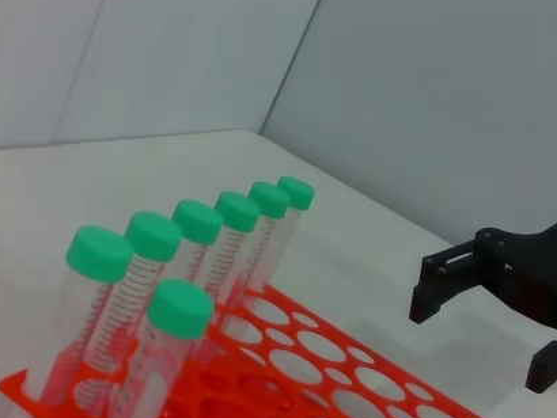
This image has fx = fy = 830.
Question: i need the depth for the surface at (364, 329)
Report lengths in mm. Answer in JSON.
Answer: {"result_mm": 605}

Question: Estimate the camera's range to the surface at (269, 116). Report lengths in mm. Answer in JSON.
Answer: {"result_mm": 1039}

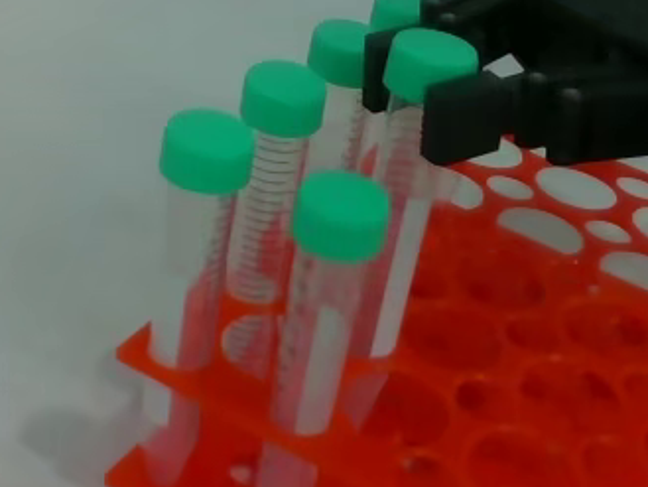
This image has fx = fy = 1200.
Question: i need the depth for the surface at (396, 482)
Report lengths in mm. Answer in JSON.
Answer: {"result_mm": 277}

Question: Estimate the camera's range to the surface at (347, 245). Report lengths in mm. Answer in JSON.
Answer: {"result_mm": 250}

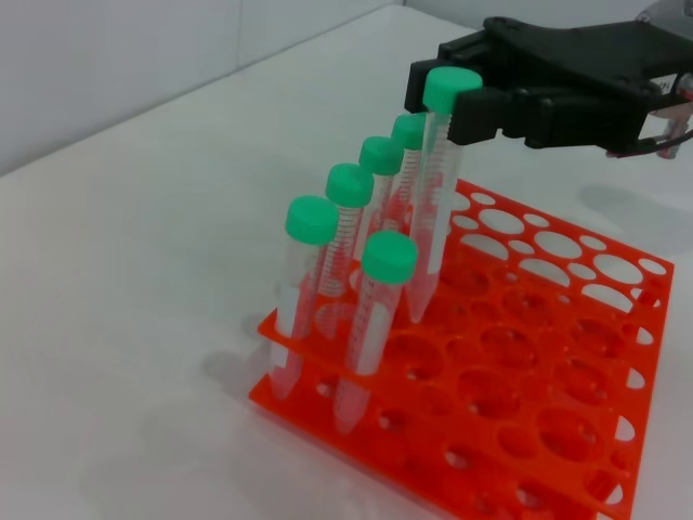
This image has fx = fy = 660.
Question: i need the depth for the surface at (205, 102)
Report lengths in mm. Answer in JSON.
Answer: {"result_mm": 571}

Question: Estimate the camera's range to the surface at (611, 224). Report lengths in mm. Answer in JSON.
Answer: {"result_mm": 530}

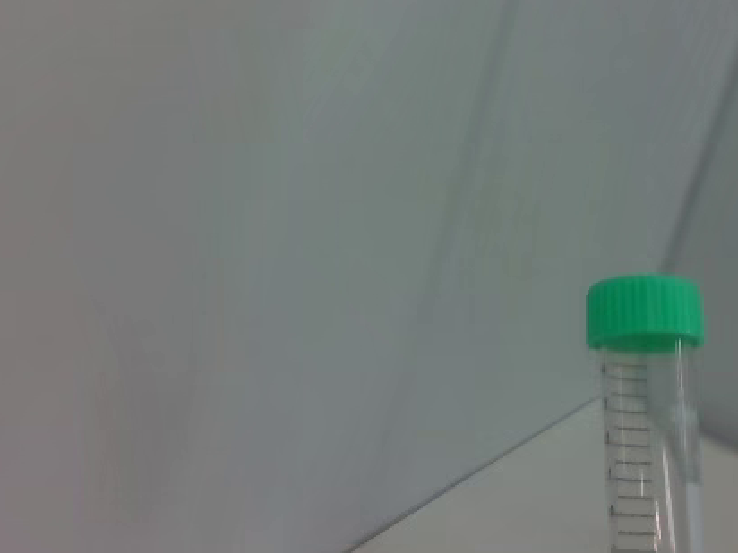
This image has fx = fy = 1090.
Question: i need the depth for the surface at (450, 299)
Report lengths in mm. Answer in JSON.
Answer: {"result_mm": 606}

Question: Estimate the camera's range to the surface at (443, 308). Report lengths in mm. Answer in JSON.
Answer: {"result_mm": 604}

